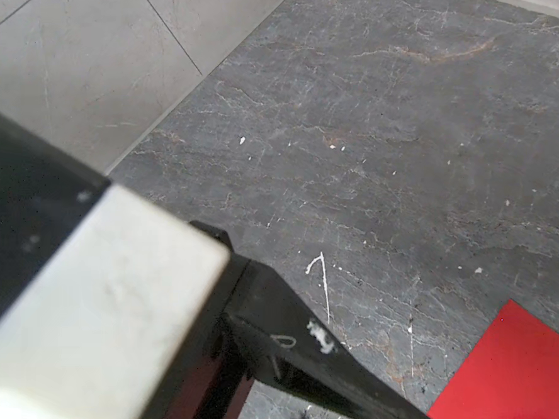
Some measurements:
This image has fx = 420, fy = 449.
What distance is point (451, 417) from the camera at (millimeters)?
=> Approx. 311mm
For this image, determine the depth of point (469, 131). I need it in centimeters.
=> Approx. 42.0cm
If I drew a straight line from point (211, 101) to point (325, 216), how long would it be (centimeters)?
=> Approx. 27.4cm
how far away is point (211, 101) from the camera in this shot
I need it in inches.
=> Approx. 24.8in
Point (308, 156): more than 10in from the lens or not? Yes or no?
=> Yes
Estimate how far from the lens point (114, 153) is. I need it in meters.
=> Approx. 0.736m
